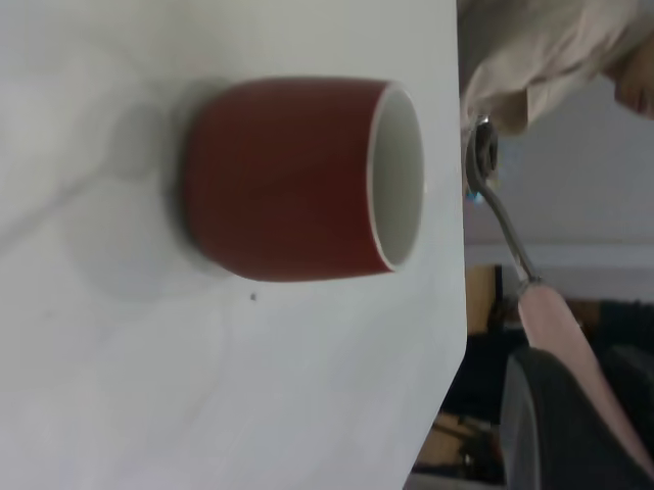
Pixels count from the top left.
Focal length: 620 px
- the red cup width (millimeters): 113
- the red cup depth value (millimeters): 240
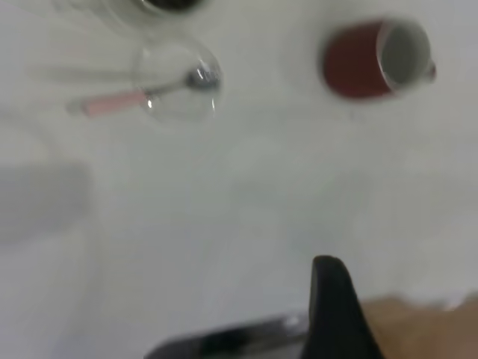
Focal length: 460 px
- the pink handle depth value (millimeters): 425
